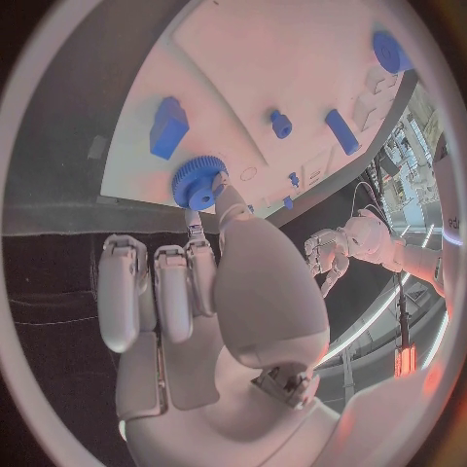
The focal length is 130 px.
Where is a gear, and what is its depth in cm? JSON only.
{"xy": [197, 183], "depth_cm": 11.5}
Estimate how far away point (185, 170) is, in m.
0.109
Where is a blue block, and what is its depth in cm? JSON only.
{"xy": [167, 126], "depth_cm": 5.2}
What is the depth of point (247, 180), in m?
0.179
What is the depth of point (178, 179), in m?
0.111
